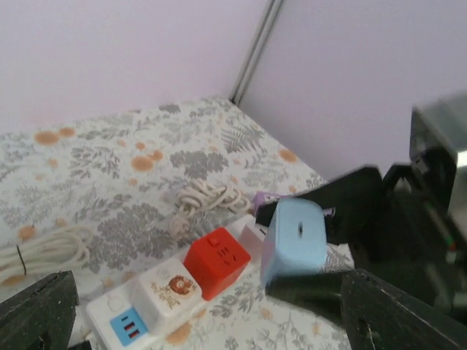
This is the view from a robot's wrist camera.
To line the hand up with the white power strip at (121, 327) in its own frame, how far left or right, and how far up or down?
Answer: left: 0.094 m, then down: 0.235 m
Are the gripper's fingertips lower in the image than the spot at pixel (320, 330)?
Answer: no
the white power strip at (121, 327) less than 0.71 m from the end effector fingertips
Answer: yes
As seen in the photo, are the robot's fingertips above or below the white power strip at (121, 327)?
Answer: above
